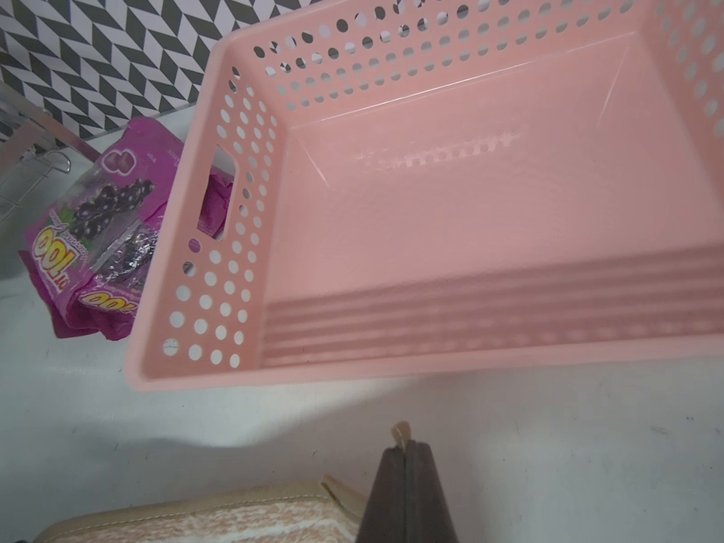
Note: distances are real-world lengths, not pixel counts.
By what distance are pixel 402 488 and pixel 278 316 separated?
0.179m

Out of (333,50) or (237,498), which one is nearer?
(237,498)

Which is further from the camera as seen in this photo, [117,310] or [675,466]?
[117,310]

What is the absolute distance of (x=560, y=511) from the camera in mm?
146

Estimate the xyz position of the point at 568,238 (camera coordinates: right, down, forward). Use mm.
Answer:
(133, -20, 193)

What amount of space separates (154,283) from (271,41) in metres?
0.194

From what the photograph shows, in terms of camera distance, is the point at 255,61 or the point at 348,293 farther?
the point at 255,61

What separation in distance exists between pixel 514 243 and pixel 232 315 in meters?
0.199

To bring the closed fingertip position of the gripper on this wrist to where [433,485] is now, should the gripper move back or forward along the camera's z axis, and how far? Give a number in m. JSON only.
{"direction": "back", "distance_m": 0.024}

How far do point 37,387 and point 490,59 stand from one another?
0.475 metres

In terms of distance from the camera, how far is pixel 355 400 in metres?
0.193

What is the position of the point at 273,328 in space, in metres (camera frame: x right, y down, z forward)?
(-0.065, 0.040, 0.229)

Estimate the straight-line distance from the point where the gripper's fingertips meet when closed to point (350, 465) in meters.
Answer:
0.106

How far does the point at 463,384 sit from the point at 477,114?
0.650 feet

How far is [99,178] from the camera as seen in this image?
11.59 inches

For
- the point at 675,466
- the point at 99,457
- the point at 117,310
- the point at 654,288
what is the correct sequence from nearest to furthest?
the point at 675,466
the point at 654,288
the point at 99,457
the point at 117,310

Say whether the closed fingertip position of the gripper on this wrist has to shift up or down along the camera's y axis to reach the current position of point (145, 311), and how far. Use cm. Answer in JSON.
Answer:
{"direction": "up", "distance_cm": 3.2}

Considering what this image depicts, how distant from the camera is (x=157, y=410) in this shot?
0.766 feet

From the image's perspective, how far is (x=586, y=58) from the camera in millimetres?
237

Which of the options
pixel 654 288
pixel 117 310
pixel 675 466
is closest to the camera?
pixel 675 466

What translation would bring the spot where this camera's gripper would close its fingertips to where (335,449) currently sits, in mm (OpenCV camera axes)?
(-24, 50, 94)

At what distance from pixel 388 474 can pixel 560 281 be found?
6.53 inches

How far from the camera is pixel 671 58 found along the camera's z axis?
0.203 metres

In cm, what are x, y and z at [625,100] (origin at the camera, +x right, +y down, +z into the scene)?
(19.1, -11.5, 21.7)

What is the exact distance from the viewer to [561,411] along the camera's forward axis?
16.1cm

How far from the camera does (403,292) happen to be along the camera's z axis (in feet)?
0.690

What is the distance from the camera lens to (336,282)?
0.228m
